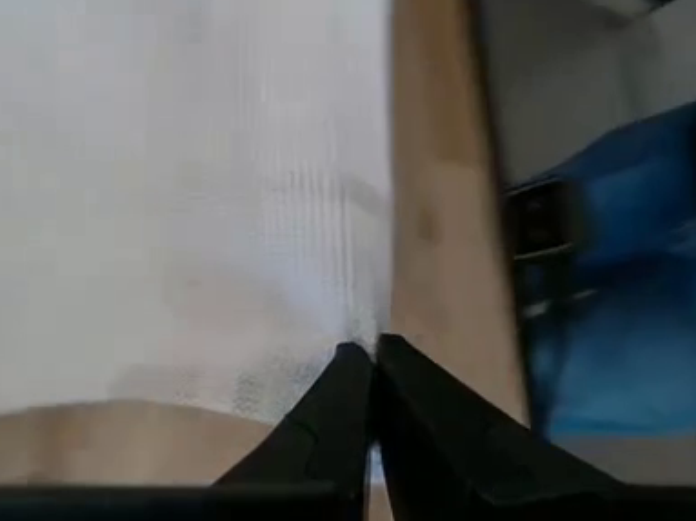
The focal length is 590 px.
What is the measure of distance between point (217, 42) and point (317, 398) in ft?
0.82

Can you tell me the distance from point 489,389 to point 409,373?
28.5cm

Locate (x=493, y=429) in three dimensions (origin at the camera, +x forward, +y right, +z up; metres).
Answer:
(0.069, 0.017, -0.020)

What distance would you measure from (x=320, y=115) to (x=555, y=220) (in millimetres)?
154

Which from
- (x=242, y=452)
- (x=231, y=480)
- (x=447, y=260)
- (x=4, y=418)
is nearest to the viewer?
(x=231, y=480)

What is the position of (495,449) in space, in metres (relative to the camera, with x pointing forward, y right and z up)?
(0.064, 0.016, -0.020)

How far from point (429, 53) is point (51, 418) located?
1.001 feet

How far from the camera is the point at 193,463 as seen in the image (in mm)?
241

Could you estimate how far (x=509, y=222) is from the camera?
0.38m

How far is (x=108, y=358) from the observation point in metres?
0.23

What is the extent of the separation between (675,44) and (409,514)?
287.6cm

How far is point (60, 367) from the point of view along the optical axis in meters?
0.22

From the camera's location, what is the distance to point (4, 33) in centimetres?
22.9

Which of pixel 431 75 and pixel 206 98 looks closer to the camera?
pixel 206 98

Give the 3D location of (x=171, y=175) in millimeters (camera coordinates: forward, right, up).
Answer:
(258, -78, 38)

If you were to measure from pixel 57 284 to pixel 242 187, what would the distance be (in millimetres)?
94

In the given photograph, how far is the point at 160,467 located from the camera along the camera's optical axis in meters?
0.23

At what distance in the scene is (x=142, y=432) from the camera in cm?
23.1

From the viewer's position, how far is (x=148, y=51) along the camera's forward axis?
26.4 centimetres

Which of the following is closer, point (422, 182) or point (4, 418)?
point (4, 418)

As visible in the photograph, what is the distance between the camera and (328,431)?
0.221ft

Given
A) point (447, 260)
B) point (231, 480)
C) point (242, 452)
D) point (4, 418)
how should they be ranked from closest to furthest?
point (231, 480), point (4, 418), point (242, 452), point (447, 260)

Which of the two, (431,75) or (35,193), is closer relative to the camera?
(35,193)
